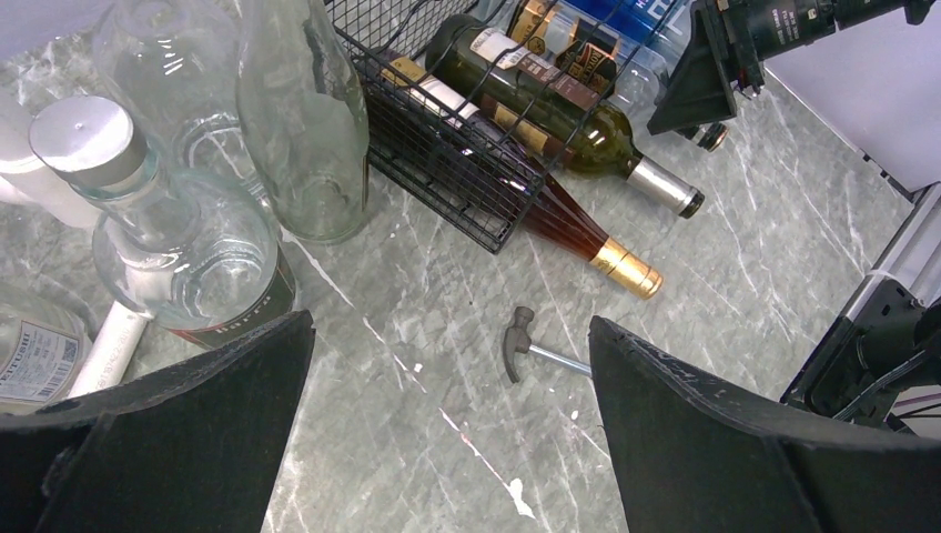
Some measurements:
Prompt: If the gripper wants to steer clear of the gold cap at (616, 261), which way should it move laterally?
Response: left

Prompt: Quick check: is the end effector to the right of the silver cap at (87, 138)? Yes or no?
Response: yes

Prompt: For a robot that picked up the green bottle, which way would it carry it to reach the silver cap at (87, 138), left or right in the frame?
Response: left

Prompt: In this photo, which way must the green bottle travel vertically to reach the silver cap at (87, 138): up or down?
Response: down

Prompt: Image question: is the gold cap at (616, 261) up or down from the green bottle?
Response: down

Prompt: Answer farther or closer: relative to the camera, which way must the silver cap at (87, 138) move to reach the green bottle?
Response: farther

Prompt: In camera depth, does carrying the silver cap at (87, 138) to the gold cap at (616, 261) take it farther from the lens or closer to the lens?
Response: farther

